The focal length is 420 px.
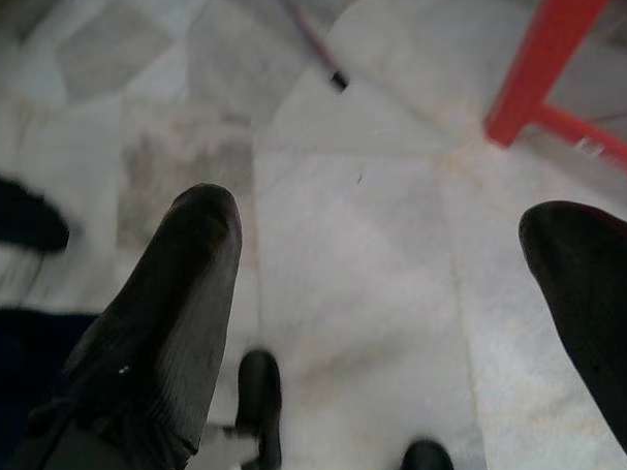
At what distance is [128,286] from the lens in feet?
0.224

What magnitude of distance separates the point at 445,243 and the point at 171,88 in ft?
2.020

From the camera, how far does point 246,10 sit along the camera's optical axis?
0.836 metres

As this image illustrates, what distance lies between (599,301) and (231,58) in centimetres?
85.4

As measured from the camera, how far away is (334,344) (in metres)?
0.649

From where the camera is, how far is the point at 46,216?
0.788 m

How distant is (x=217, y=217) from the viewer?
84mm

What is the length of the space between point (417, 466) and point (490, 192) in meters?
0.405

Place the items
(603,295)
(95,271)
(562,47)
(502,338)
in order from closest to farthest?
(603,295), (562,47), (502,338), (95,271)

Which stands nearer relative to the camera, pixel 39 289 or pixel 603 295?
pixel 603 295

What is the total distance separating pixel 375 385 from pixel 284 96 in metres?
0.520

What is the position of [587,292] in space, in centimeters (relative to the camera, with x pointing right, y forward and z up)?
(5.1, 7.7, -1.1)

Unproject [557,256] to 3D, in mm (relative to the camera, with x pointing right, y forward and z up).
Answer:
(51, 86, -5)

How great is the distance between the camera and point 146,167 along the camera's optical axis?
82.5 cm

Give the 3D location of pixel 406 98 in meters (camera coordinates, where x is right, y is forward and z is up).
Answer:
(0.157, 0.700, 0.230)

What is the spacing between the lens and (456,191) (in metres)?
0.646

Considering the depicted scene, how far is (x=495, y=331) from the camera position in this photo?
59.0 centimetres

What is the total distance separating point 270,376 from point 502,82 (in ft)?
1.921

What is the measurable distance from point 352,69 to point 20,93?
781mm

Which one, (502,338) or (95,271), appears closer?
(502,338)

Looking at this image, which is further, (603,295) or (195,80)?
(195,80)

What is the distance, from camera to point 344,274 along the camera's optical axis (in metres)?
0.668

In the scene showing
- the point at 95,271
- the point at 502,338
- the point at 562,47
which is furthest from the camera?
the point at 95,271
